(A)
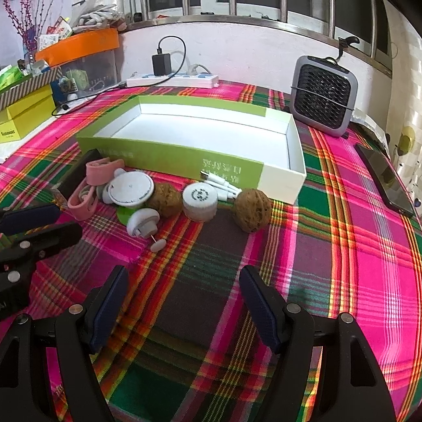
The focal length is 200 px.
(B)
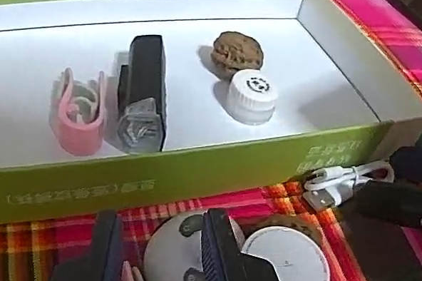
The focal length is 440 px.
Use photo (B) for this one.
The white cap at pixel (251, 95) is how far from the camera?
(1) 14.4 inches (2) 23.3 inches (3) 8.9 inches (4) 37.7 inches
(3)
